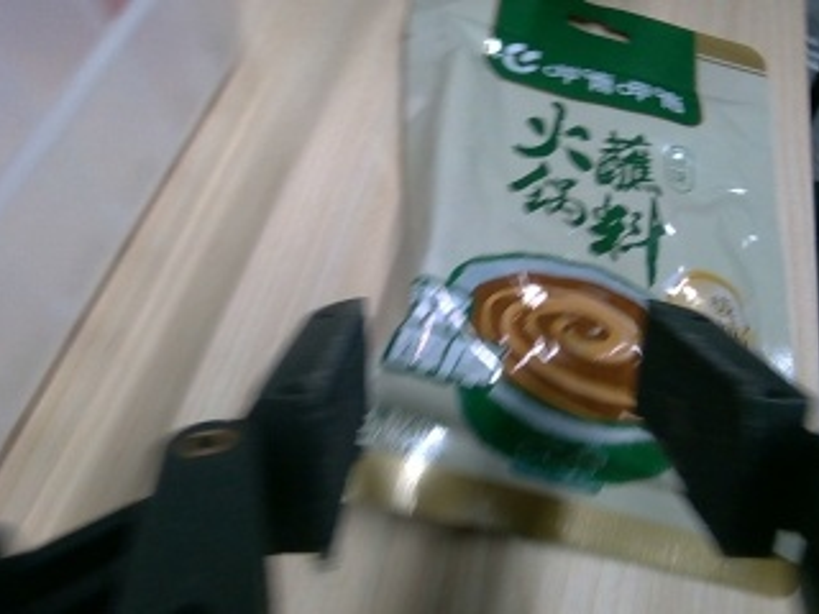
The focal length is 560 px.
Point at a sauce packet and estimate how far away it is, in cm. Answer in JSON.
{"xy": [589, 193], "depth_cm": 16.2}
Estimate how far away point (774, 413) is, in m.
0.070
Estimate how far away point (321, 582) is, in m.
0.120
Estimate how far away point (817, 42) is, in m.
1.189
